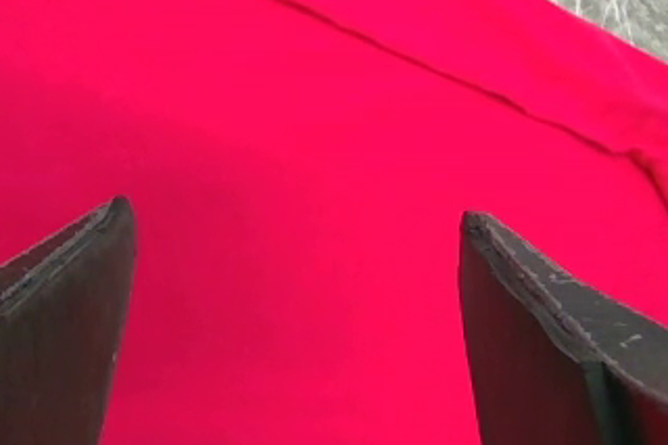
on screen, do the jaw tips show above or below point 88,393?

In the frame, the jaw tips are above point 88,393.

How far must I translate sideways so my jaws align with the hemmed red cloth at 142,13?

Looks like 0.081 metres to the left.

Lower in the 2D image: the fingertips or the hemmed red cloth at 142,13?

In the 2D image, the fingertips appear lower than the hemmed red cloth at 142,13.

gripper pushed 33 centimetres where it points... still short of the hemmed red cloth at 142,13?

No.

